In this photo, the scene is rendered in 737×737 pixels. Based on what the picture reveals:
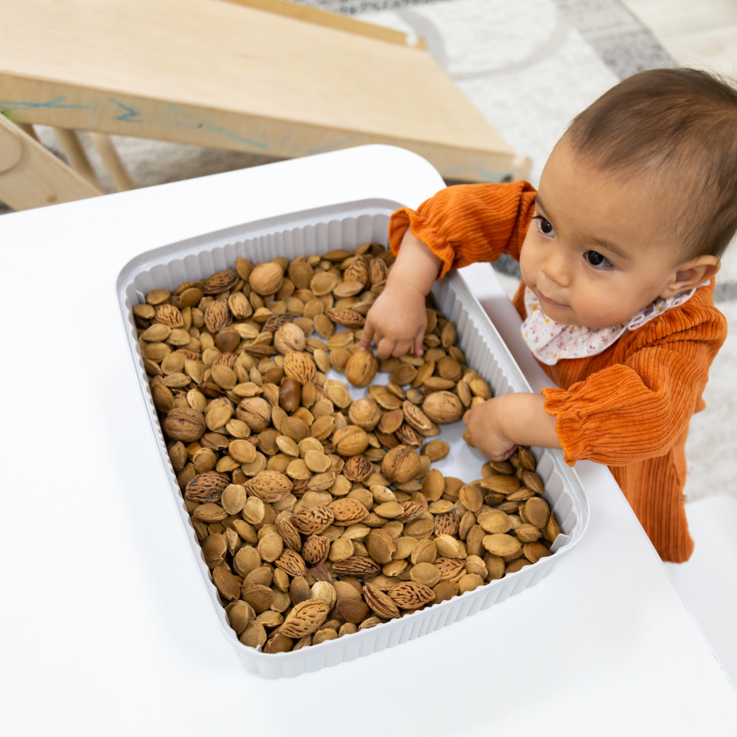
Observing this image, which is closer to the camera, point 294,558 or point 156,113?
point 294,558

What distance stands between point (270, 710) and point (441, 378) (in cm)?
38

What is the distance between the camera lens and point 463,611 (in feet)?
1.78

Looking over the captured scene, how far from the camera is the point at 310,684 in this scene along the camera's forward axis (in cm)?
52

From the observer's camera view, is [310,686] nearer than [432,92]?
Yes

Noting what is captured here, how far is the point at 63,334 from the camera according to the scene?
2.30ft

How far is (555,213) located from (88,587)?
53 centimetres

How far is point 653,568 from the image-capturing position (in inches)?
23.6

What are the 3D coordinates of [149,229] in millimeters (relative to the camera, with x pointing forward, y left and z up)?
(792, 272, 173)

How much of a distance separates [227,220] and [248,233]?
0.23ft

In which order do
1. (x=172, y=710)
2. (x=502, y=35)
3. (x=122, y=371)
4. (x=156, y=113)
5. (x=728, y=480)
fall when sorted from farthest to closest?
(x=502, y=35) → (x=728, y=480) → (x=156, y=113) → (x=122, y=371) → (x=172, y=710)

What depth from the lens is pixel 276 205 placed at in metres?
0.83

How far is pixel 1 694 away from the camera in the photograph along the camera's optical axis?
509 millimetres

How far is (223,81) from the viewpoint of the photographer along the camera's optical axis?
1.17m

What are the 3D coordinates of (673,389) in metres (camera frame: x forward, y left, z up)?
(0.60, -0.29, -0.02)

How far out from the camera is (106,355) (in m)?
0.69

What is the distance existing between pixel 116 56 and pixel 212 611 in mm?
1017

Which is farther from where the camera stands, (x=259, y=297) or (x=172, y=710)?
(x=259, y=297)

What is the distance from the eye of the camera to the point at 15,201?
113cm

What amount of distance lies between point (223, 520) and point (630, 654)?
1.27ft

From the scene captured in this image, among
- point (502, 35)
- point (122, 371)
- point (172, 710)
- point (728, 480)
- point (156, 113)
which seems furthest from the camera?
point (502, 35)

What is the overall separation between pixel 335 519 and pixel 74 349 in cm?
34

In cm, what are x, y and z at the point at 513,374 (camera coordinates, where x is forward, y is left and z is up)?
(67, -15, -1)
